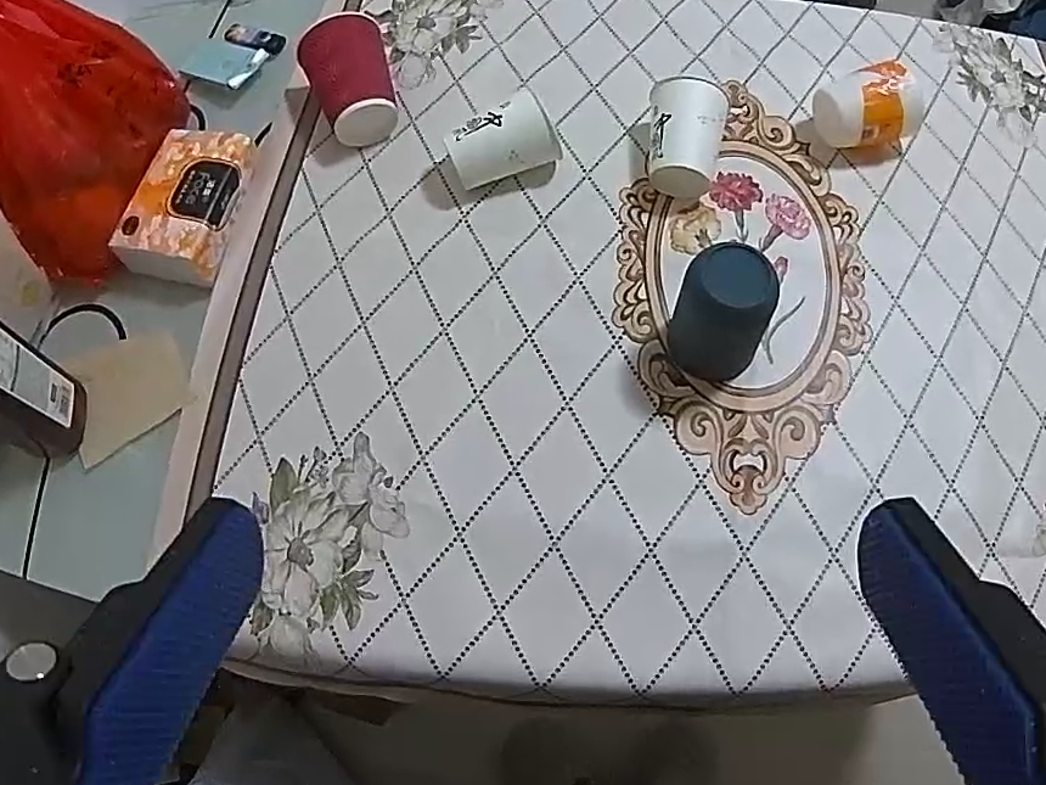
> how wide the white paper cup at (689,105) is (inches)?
around 2.4 inches
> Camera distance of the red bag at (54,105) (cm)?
around 54.0 centimetres
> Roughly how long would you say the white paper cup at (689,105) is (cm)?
around 10.6 centimetres
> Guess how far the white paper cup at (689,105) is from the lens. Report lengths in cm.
around 61.2 centimetres
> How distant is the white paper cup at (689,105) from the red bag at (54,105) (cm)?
around 56.1 centimetres
